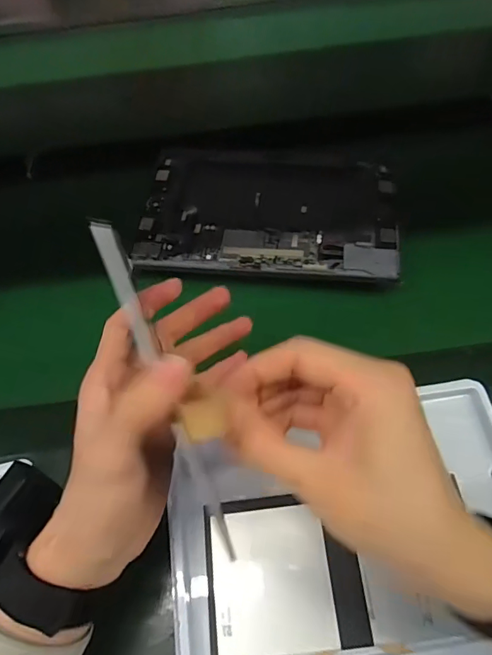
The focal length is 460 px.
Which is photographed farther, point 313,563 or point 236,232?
point 236,232

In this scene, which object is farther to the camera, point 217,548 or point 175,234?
point 175,234

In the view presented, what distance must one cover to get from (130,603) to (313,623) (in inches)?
4.83

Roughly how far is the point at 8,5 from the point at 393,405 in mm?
1116

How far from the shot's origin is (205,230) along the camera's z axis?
1.496 feet

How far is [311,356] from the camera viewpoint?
22.4 cm

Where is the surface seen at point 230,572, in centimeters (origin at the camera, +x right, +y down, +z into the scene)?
(-1.0, 16.0, 30.1)

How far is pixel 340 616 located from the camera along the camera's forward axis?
11.27 inches

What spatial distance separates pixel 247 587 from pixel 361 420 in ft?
0.537

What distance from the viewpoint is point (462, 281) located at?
1.627ft

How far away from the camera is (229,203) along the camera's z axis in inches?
18.49

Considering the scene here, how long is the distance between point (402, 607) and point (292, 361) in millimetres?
182

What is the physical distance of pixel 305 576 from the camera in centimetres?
29.8

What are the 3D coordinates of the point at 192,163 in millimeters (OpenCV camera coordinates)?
(-59, -182, 512)

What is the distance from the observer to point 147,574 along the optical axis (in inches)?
12.61

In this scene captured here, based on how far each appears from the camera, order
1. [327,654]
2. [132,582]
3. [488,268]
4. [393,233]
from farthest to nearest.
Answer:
[488,268]
[393,233]
[132,582]
[327,654]

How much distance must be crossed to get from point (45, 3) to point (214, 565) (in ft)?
3.393

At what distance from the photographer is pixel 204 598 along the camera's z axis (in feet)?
0.963

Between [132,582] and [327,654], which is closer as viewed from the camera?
[327,654]

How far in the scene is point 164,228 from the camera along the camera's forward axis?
461 mm

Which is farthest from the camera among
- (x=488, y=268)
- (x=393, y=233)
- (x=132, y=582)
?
(x=488, y=268)

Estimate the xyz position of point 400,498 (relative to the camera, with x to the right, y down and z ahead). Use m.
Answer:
(0.066, 0.073, 0.198)

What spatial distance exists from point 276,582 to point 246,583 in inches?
0.77
